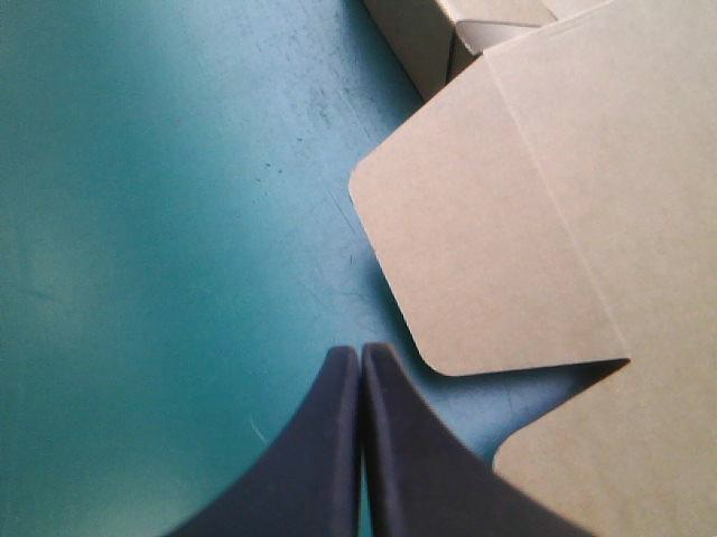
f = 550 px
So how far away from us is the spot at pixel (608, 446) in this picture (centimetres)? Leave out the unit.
27.9
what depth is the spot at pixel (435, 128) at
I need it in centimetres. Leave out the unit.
29.3
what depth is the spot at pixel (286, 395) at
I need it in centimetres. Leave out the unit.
32.7
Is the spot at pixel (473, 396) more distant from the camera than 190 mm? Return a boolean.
True
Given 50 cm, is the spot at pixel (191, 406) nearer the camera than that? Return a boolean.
True
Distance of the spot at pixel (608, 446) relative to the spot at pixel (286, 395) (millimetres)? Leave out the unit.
174
